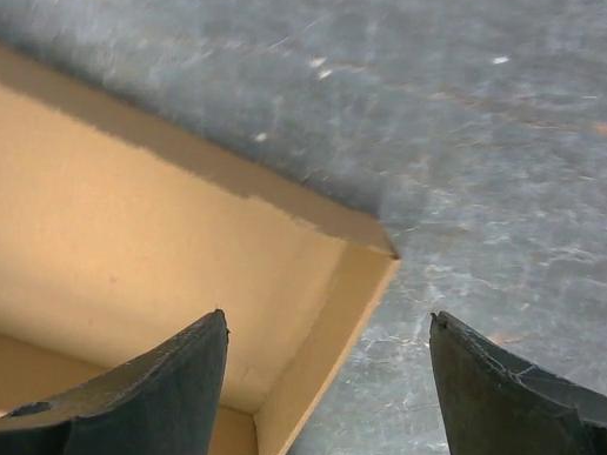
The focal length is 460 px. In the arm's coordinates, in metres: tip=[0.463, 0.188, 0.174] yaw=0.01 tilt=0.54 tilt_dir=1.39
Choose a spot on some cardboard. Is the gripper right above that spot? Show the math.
Cardboard: pixel (109, 226)
Spot straight below the gripper: (299, 210)
Error right in the image ≈ -0.119 m
Error up in the image ≈ -0.008 m
Image right, in the arm's axes = (cos(yaw), sin(yaw)) = (cos(0.01), sin(0.01)) = (1.000, 0.010)
Image up, in the arm's axes = (-sin(yaw), cos(yaw)) = (-0.010, 1.000)
Move = error right * image right + error up * image up = -0.119 * (1.000, 0.010) + (-0.008) * (-0.010, 1.000) = (-0.119, -0.009) m
Target = tip + move = (0.463, 0.188) + (-0.119, -0.009) = (0.344, 0.179) m
Distance to move = sqrt((-0.119)^2 + (-0.009)^2) = 0.119 m
Lined up (within 0.02 m)? 0.119 >= 0.02, so no
